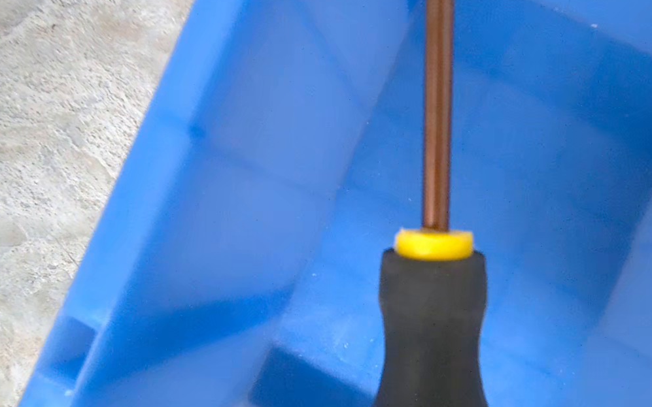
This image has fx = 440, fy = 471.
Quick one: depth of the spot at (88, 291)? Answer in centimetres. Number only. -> 10.9
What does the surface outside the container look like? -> Rough, pale stone or concrete
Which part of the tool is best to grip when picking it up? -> Hold it by the thick black handle rather than the thin metal shaft.
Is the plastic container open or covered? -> The container is open, with its inside in plain view.
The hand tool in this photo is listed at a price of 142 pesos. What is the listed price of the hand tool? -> The hand tool is listed at 142 pesos.
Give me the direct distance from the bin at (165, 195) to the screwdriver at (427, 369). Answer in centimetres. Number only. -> 6.7
